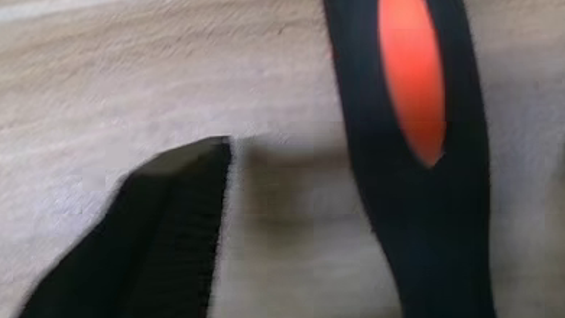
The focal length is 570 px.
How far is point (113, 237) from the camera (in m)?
0.068
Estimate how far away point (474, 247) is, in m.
0.095
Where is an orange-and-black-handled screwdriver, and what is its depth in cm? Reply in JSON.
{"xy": [406, 70], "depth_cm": 9.5}
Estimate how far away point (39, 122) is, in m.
0.122
